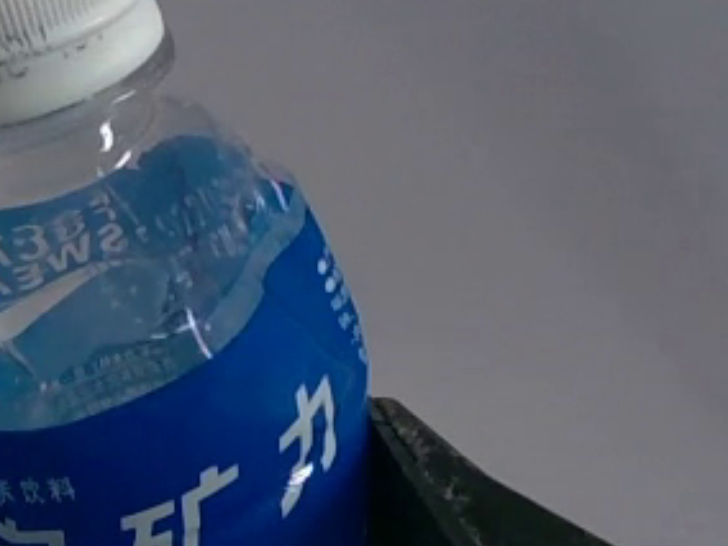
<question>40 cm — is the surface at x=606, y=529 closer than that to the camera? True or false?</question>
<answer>False.</answer>
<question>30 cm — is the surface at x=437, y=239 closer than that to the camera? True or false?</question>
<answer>False.</answer>
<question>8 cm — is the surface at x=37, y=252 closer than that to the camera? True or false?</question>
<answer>False.</answer>
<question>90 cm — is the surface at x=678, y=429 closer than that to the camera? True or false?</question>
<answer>True.</answer>
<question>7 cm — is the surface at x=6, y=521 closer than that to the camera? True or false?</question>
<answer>False.</answer>
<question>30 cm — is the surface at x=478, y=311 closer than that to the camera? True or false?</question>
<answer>False.</answer>
